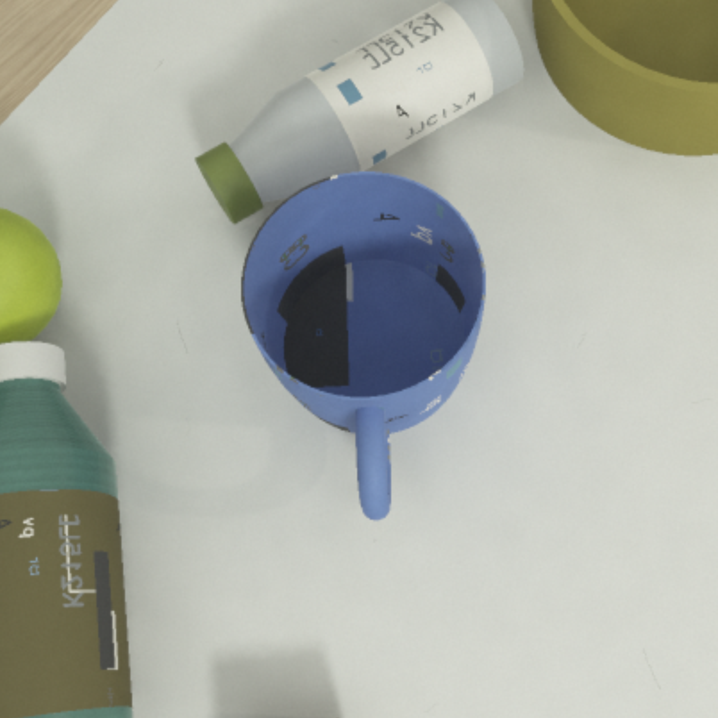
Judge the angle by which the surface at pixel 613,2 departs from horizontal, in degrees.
0
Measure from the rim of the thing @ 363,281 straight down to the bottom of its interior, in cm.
6.6
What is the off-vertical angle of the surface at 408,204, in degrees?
2
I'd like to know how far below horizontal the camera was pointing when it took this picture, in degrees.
72
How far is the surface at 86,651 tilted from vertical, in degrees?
41
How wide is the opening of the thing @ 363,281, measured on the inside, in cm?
8.1
